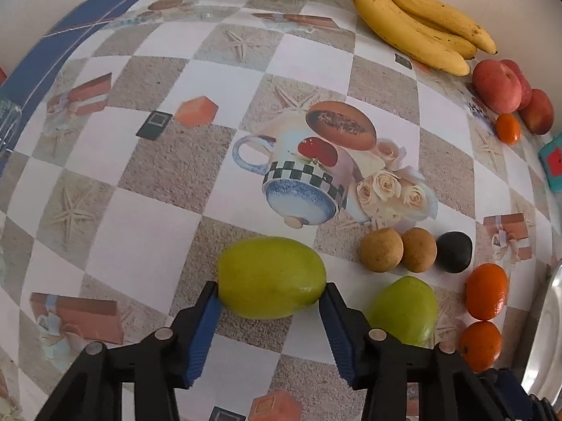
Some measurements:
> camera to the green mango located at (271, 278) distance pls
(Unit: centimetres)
I'd estimate 9.8 cm.
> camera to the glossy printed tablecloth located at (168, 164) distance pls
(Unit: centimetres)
I'd estimate 14.5 cm.
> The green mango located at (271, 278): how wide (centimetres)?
Roughly 4.8 cm.
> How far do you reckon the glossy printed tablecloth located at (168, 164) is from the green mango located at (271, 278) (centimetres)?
It's about 10.0 cm.
